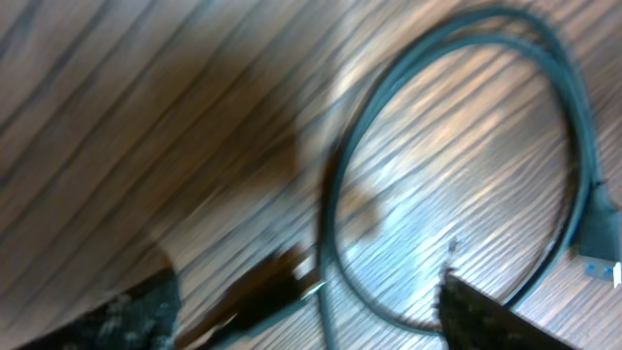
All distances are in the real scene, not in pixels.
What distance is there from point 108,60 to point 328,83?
5.3 centimetres

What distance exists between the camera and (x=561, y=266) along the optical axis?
0.146 m

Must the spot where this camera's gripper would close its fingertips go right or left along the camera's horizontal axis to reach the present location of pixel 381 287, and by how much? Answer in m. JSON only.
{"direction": "right", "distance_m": 0.027}

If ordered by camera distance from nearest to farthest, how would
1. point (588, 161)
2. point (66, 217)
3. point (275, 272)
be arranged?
1. point (66, 217)
2. point (275, 272)
3. point (588, 161)

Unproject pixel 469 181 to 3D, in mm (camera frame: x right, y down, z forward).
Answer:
(56, 2, 113)

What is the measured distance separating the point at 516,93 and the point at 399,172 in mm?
48

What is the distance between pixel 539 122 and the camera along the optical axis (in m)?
0.112

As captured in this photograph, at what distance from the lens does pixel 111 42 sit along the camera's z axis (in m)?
0.070

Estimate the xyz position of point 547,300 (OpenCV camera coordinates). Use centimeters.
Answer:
(11.5, 6.1, 15.3)

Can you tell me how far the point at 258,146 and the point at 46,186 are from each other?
0.173 feet

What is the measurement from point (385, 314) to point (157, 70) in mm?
116

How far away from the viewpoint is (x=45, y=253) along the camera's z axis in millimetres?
83

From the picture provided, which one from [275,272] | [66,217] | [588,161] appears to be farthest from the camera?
[588,161]

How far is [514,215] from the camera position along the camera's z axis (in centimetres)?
12.5

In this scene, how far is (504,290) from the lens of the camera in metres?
0.141

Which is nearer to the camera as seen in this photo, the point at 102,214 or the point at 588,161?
the point at 102,214

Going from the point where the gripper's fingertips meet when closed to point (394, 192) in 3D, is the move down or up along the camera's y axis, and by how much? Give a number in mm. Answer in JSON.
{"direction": "up", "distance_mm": 28}

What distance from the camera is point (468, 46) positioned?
0.094 meters

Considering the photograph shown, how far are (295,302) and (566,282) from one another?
0.136 meters

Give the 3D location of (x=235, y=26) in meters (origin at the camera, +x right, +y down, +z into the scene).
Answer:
(-0.019, -0.036, 0.076)

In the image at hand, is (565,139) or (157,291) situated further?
(565,139)

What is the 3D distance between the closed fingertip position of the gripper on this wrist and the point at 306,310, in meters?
0.024

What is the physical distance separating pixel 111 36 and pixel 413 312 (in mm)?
137

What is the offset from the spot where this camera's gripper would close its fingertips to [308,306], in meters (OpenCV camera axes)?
(0.000, 0.013, 0.018)

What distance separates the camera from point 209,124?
3.24 inches

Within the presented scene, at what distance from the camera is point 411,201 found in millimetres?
109
